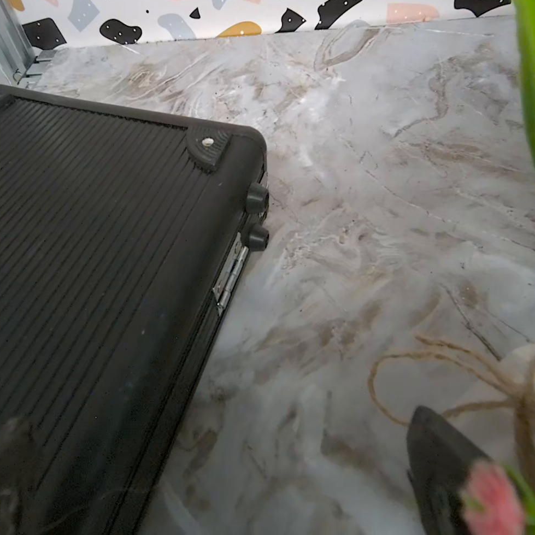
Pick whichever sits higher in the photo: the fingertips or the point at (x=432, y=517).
The fingertips.
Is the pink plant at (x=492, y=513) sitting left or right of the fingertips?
Right.
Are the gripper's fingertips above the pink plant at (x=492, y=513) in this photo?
Yes.
